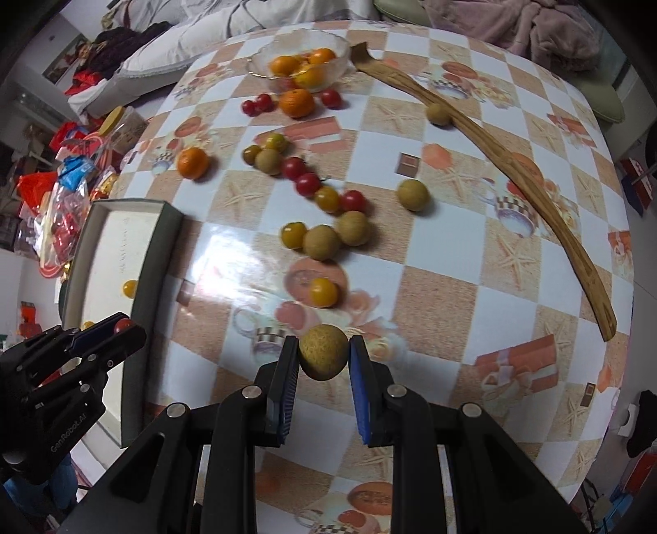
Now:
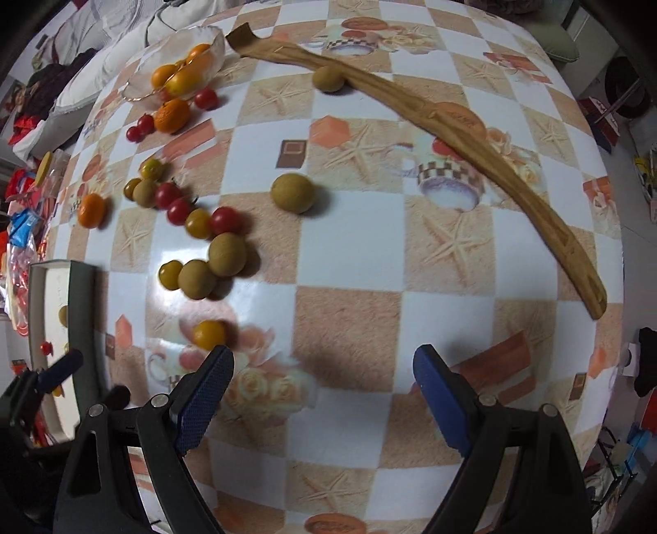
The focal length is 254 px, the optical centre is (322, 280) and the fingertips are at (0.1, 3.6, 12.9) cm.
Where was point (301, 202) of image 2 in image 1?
[420, 203]
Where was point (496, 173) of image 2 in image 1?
[547, 214]
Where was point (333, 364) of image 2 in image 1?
[422, 332]
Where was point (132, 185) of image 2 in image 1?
[254, 151]
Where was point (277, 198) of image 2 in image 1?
[403, 196]
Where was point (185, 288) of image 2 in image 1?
[311, 247]
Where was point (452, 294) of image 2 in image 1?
[510, 294]
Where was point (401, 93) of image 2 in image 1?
[489, 139]
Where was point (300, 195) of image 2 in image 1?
[421, 198]
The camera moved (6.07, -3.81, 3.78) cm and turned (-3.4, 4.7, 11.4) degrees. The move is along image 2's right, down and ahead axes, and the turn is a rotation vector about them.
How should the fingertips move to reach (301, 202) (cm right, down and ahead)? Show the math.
Match in image 1: (420, 203)
Lens distortion: too large to triangulate
Depth ~ 14.5 cm
Right of the camera ~ -1.3 cm
Down from the camera ~ -4.6 cm
Offset = (right, down, depth) - fingertips = (-1.3, -4.6, 14.5) - (0.1, 3.6, 12.9) = (-1.4, -8.2, 1.6) cm
Between the fingers? no
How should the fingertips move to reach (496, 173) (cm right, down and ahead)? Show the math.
Match in image 1: (547, 214)
Lens distortion: too large to triangulate
Depth ~ 13.6 cm
Right of the camera ~ 12.3 cm
Down from the camera ~ -7.5 cm
Offset = (right, down, depth) - fingertips = (12.3, -7.5, 13.6) - (0.1, 3.6, 12.9) = (12.2, -11.1, 0.7) cm
Between the fingers? no
